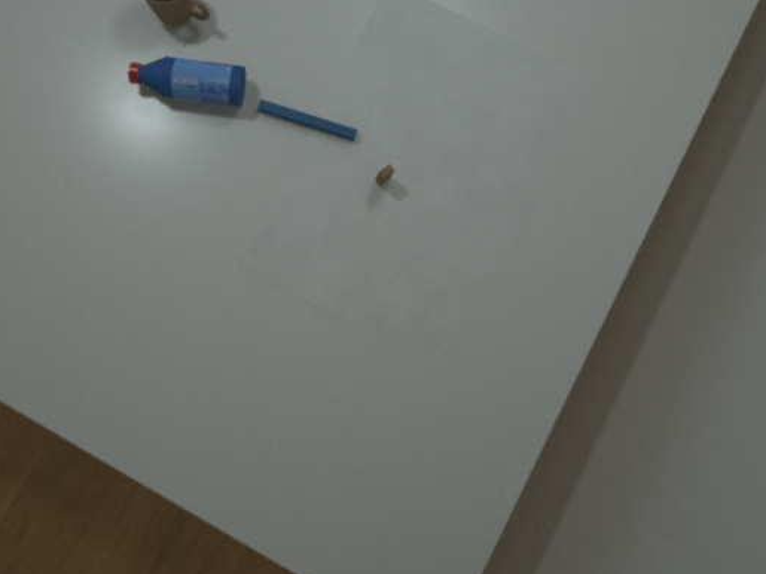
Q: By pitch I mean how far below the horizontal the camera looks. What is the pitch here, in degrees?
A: 82 deg
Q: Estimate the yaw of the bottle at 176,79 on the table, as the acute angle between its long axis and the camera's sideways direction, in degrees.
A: 6 deg
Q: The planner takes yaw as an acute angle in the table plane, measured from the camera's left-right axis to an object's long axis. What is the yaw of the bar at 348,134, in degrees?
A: 17 deg
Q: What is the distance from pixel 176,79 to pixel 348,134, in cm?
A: 25.5 cm
